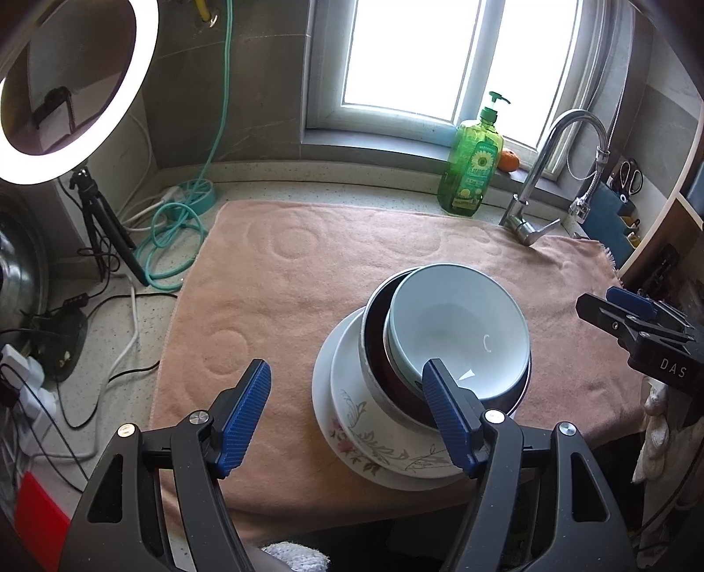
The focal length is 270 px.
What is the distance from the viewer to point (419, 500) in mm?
196

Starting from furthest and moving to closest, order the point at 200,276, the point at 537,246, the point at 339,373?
the point at 537,246 → the point at 200,276 → the point at 339,373

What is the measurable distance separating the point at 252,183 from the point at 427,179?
0.39 m

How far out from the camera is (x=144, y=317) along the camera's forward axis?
307mm

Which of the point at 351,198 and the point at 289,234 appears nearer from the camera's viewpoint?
the point at 289,234

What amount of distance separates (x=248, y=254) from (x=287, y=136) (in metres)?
0.29

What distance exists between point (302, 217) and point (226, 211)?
12.7cm

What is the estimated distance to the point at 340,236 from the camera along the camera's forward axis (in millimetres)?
394

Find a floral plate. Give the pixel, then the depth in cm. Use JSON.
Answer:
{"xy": [352, 409], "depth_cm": 21.1}

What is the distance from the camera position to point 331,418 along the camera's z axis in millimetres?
214

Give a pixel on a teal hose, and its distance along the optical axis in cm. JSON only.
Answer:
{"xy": [175, 229], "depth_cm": 39.6}

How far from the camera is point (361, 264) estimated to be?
36.3 centimetres

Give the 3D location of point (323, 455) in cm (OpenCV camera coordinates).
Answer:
(-2.2, 15.0, 21.7)

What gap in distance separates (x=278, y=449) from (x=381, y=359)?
14.2 centimetres

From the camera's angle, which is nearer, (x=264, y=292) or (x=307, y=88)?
(x=264, y=292)

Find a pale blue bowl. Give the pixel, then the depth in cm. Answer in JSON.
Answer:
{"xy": [458, 321], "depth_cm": 19.9}

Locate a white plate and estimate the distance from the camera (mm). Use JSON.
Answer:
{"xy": [319, 386], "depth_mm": 231}

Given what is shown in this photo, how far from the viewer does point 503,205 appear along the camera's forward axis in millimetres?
600

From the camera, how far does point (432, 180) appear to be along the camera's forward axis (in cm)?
55.8

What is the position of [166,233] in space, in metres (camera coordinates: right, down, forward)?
(-0.335, -0.109, 0.413)

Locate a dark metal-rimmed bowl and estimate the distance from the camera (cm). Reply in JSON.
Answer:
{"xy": [374, 326], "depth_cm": 18.0}

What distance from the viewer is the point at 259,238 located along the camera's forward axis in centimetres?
37.5

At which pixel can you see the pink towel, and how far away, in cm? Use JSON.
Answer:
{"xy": [286, 281], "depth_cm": 33.2}
